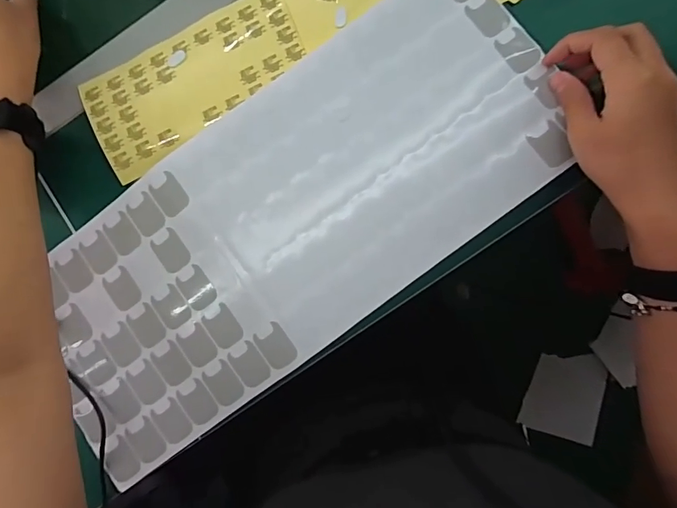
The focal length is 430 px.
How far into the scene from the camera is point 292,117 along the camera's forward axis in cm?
34.4

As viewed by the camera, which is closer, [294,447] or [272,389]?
[272,389]

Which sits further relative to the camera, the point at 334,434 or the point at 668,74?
the point at 334,434

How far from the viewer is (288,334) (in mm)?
336

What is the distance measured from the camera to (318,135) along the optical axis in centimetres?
34.4

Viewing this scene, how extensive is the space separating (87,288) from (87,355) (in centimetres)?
5.5

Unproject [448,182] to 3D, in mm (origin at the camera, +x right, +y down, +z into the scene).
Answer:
(86, -57, 347)

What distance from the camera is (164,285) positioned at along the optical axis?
339mm

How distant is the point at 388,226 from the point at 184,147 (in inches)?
7.01

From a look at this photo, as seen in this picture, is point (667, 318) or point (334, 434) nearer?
point (667, 318)

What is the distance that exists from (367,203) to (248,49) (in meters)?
0.170

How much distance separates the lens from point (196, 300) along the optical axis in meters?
0.337

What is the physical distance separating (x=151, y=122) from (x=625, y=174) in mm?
358

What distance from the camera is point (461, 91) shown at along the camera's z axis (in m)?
0.343

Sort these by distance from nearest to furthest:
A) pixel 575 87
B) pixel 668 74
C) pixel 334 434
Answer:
pixel 668 74
pixel 575 87
pixel 334 434

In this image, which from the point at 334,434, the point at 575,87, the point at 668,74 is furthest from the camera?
the point at 334,434

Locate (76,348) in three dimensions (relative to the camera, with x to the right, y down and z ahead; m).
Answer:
(-0.219, 0.079, 0.341)

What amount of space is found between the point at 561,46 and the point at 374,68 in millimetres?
135

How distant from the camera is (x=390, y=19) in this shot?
0.343 meters

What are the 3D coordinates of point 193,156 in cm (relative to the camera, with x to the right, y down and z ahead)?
(-11.9, -7.9, 33.5)

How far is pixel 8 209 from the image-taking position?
0.265m

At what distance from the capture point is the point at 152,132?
0.351m

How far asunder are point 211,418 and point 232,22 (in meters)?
0.335
